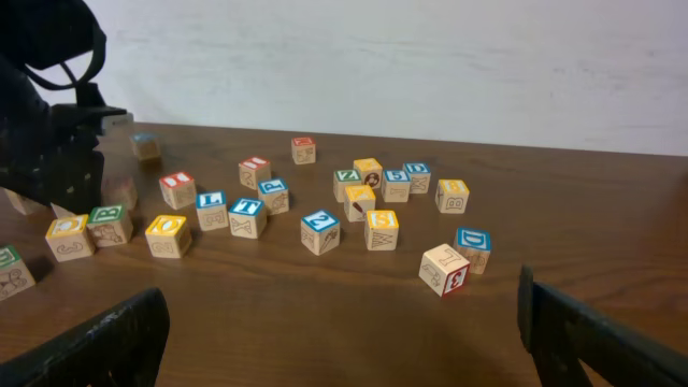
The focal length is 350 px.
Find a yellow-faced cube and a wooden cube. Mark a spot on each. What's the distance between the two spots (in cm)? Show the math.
Yellow-faced cube: at (453, 192), depth ~ 40.5 cm
Wooden cube: at (443, 273), depth ~ 30.1 cm
Gap in the image plane ~ 8.1 cm
Depth gap = 40.5 - 30.1 = 10.4 cm
Straight-line distance = sqrt(gap in the image plane**2 + depth gap**2) = sqrt(8.1**2 + 10.4**2) = 13.2 cm
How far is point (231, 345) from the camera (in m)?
0.27
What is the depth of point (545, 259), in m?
0.36
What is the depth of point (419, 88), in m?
0.57
